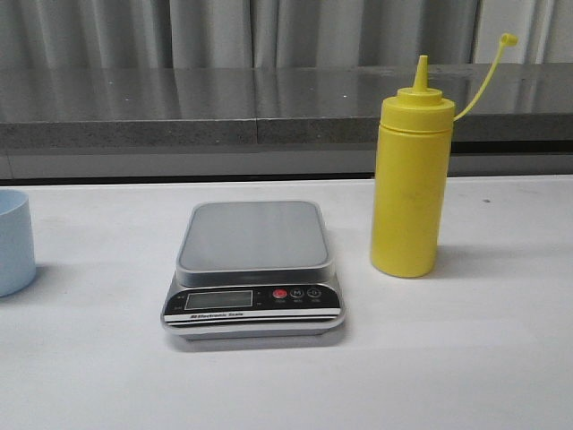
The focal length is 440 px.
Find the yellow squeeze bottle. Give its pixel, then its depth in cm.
(416, 125), 36.8 cm
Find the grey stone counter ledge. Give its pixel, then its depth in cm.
(517, 106), 123.0 cm
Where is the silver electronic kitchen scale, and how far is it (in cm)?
(253, 282), 37.8 cm
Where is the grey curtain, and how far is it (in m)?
(35, 34), 1.260 m
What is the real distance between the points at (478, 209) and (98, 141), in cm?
53.2
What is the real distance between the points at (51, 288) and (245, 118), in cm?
34.0
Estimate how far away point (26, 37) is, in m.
1.244
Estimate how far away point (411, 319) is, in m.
0.367
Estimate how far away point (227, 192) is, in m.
0.625
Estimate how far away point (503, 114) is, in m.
0.628
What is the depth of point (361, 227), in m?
0.517
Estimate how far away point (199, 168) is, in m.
0.670
